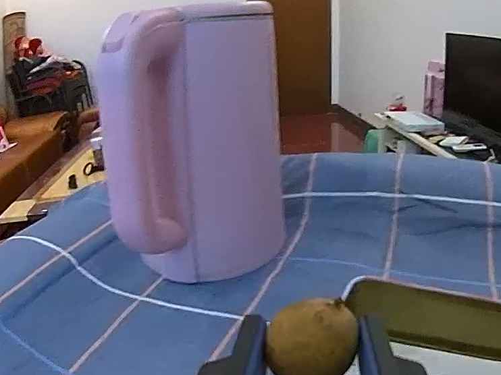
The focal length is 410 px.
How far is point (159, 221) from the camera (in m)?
0.270
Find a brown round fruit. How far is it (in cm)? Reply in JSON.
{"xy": [310, 351], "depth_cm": 10.4}
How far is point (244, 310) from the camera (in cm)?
29.1
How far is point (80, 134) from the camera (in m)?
2.871
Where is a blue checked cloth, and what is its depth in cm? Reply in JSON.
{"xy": [59, 323], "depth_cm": 25.5}
